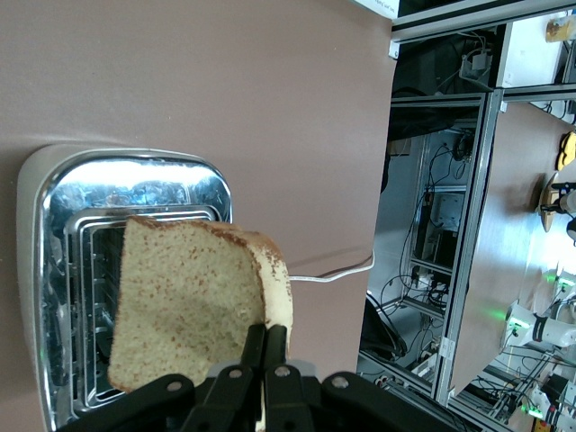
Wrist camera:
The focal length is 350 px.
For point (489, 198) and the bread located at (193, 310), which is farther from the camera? point (489, 198)
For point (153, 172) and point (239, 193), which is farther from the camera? point (239, 193)
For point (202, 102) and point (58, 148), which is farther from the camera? point (202, 102)
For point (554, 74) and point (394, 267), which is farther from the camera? point (394, 267)
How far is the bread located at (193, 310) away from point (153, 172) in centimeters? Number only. 12.6
